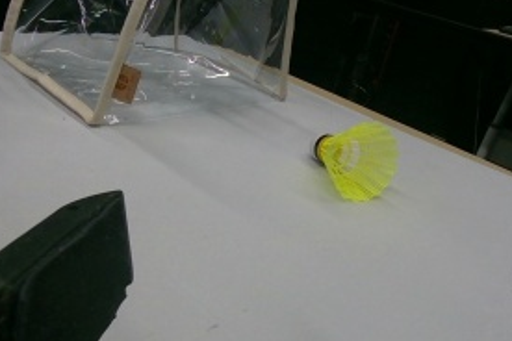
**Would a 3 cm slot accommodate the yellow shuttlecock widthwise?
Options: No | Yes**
No

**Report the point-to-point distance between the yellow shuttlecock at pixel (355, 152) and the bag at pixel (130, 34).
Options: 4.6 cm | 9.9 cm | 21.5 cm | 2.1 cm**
21.5 cm

